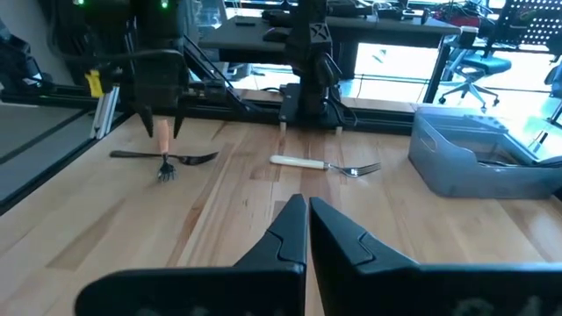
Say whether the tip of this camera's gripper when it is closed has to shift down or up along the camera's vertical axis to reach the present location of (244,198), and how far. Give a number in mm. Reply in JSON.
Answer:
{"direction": "down", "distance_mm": 35}

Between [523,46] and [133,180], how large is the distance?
97.42 inches

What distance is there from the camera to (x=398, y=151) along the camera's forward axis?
0.504m

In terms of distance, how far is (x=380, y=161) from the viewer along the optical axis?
47.3 centimetres

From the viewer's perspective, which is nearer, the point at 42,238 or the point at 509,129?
the point at 42,238

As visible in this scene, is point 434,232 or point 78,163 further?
point 78,163

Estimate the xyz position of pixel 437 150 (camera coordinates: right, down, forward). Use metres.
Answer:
(0.210, -0.010, 0.394)

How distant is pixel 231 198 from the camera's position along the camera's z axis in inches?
14.84

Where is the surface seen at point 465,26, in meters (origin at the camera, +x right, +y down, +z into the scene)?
(1.302, -0.951, 2.047)

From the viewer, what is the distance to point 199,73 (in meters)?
0.537

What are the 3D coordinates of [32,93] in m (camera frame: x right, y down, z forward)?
(-0.547, -0.139, 0.609)

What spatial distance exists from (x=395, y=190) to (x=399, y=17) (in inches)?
27.84

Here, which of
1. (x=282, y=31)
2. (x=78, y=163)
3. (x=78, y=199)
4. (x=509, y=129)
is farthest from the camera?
(x=282, y=31)

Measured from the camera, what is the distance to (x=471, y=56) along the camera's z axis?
9.598ft

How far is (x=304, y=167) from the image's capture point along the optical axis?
44.9 cm

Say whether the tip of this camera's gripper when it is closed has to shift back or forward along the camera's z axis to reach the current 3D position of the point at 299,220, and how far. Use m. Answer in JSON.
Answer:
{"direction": "back", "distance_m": 0.028}

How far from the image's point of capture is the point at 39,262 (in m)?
0.282

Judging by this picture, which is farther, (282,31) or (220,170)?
(282,31)

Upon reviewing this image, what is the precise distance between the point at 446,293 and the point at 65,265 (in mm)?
356

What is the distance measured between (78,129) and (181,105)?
239 millimetres

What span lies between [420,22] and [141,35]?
2.669ft

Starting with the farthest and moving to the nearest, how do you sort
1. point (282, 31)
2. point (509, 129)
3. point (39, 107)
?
point (282, 31) → point (39, 107) → point (509, 129)

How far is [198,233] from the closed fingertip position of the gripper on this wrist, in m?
0.252

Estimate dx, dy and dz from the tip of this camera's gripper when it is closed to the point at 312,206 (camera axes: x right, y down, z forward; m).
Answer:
(-0.002, -0.003, -0.016)

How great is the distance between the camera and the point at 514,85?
3091mm

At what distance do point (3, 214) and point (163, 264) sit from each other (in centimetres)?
21.7

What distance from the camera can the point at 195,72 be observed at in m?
0.535
